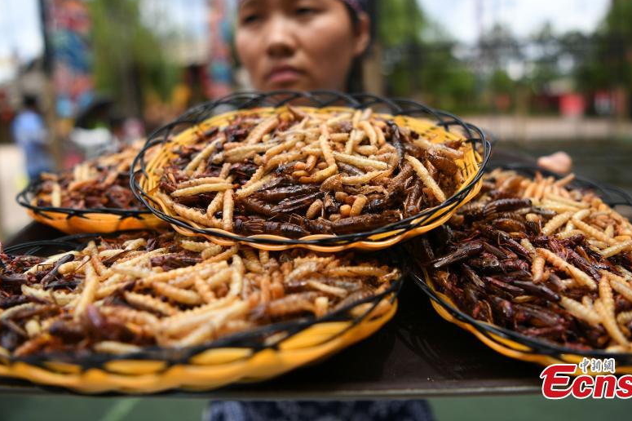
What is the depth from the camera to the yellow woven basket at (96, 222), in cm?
36.0
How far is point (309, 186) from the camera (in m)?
0.288
